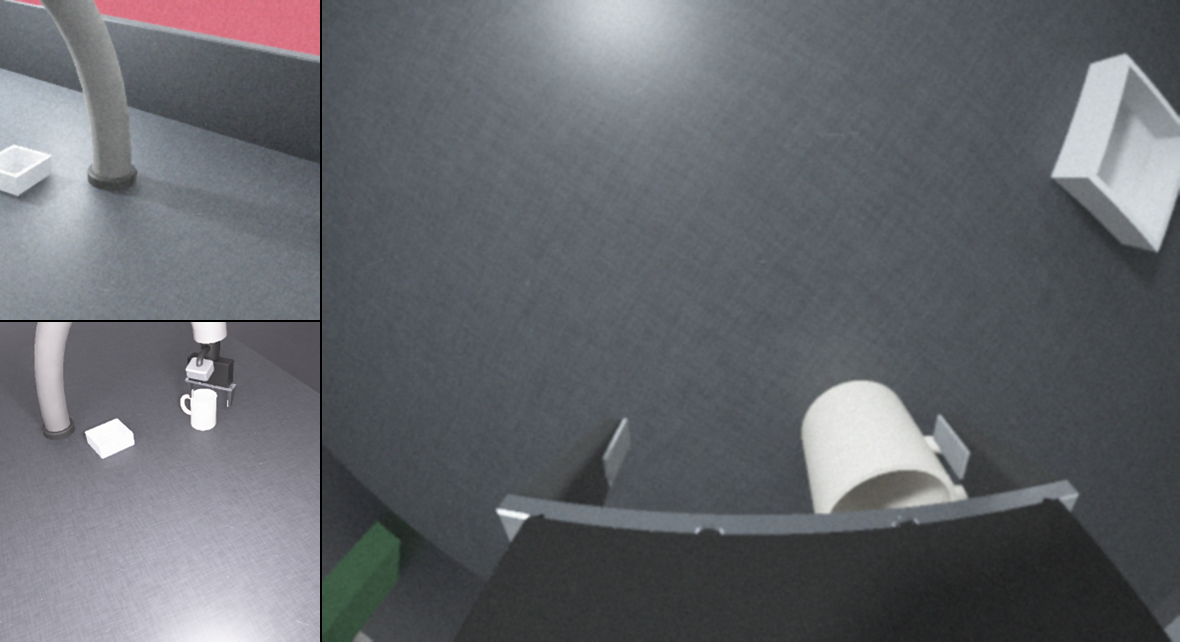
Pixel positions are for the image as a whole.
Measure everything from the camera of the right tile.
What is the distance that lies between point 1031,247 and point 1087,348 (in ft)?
0.317

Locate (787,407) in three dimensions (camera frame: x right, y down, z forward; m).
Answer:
(0.022, 0.052, 0.252)

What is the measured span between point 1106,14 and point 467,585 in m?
2.300

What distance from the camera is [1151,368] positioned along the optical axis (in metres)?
0.244

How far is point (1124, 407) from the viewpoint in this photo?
0.833 ft

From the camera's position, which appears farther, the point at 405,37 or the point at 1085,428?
the point at 1085,428

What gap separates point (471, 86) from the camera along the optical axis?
7.73 inches

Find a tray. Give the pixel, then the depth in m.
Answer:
[1129,152], 0.196 m

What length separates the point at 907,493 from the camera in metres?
0.218

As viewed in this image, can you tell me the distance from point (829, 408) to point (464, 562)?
0.398 m

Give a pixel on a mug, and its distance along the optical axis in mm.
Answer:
(869,445), 183 mm

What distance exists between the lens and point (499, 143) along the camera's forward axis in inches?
8.18

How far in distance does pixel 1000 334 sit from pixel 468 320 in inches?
13.54

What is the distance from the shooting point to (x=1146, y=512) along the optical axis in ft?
0.967

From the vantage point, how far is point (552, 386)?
25.2cm

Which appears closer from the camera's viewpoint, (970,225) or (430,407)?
(970,225)

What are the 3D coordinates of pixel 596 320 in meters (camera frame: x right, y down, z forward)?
(-0.091, 0.000, 0.238)

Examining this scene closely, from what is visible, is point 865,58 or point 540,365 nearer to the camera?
point 865,58

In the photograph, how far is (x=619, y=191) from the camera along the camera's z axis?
0.217 m
